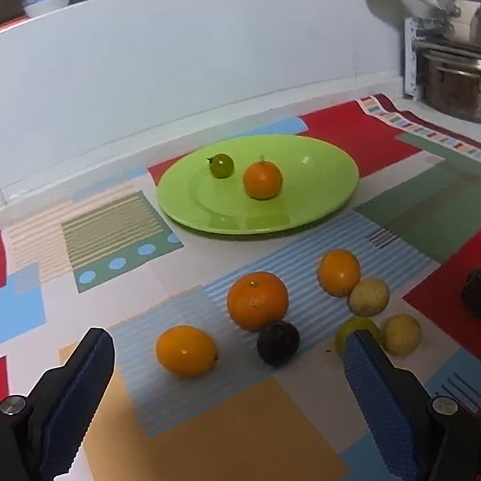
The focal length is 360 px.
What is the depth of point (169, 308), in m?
0.268
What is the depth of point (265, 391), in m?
0.199
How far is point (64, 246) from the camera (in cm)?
35.7
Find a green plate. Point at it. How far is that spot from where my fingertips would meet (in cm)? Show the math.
Where the fingertips would meet: pixel (227, 331), depth ≈ 13.1 cm
Green plate: pixel (321, 175), depth ≈ 37.7 cm
Forward = object depth − fingertip depth = 37.7 − 13.1 = 24.6 cm
Right of the fingertips ≈ 10.2 cm
Down from the fingertips ≈ -10.3 cm
Total distance = √(forward² + right² + down²) = √(24.6² + 10.2² + (-10.3)²) = 28.6 cm
